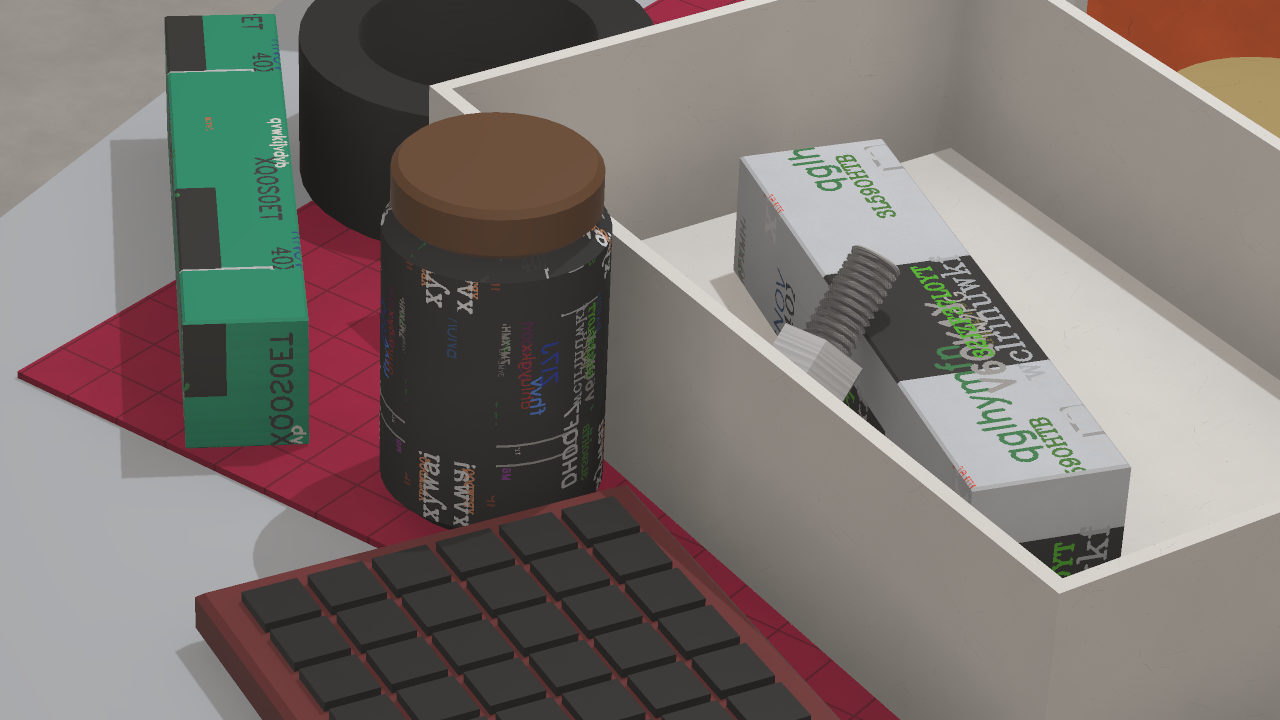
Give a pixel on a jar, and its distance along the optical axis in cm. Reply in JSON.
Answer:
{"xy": [493, 318], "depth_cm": 112.4}

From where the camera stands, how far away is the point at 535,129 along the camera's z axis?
3.772 ft

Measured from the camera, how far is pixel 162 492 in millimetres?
1185

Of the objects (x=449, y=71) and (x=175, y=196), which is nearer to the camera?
(x=175, y=196)

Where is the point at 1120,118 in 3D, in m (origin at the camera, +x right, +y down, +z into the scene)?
(0.147, -0.074, 1.280)

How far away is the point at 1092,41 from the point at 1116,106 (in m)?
0.021

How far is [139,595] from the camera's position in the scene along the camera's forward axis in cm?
114.2

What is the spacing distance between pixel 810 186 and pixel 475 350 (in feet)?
0.539

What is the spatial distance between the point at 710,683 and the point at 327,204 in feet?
0.944

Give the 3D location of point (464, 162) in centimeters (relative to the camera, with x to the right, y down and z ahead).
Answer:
(-4.7, -5.3, 113.3)

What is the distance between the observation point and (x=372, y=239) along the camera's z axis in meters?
1.305

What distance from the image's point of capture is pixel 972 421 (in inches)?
45.13

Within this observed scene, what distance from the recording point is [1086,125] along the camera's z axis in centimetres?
129.6

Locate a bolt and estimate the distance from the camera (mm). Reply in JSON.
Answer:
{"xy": [840, 321], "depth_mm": 1174}

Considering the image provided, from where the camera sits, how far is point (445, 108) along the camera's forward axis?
1.229 metres

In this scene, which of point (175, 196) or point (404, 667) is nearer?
point (404, 667)

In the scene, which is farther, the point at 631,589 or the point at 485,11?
the point at 485,11

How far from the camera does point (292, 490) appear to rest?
118.4 centimetres

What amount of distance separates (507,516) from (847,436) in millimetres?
113
